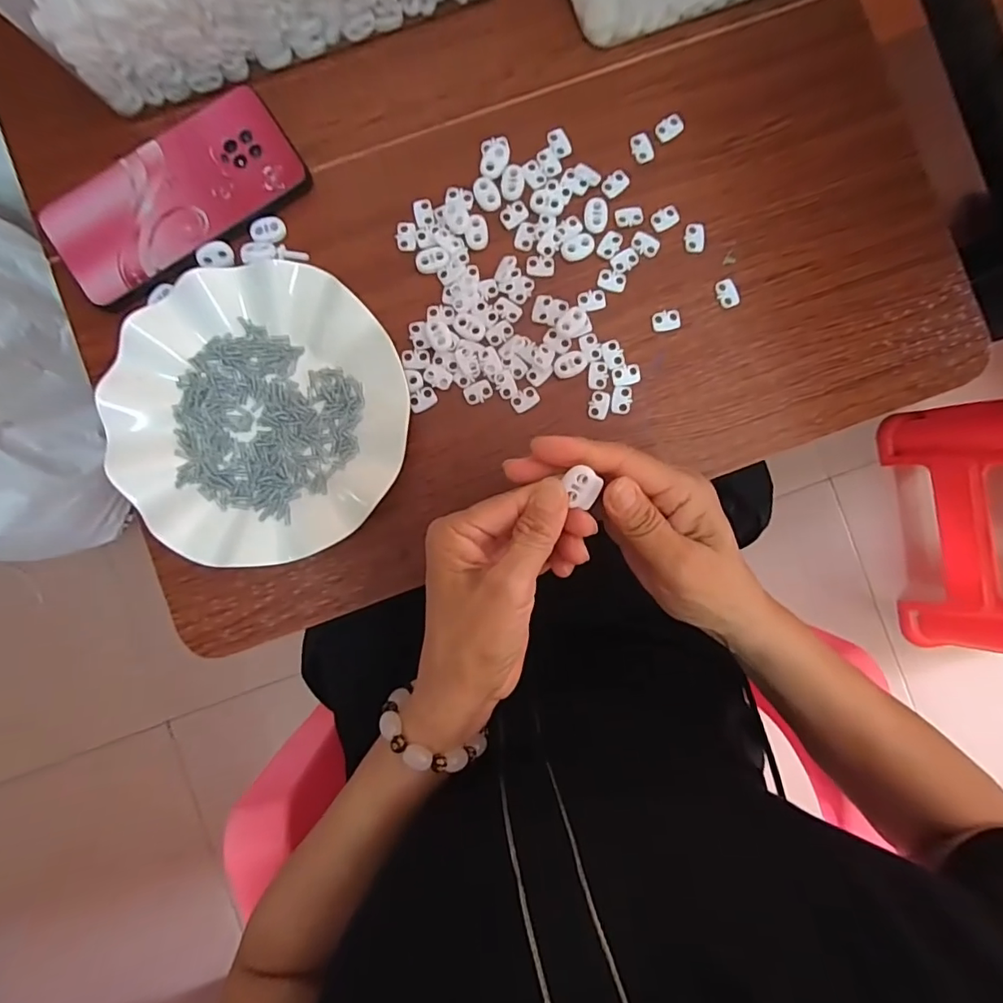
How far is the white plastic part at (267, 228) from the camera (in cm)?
34.0
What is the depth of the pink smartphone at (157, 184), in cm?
33.3
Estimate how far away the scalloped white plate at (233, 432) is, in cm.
32.7
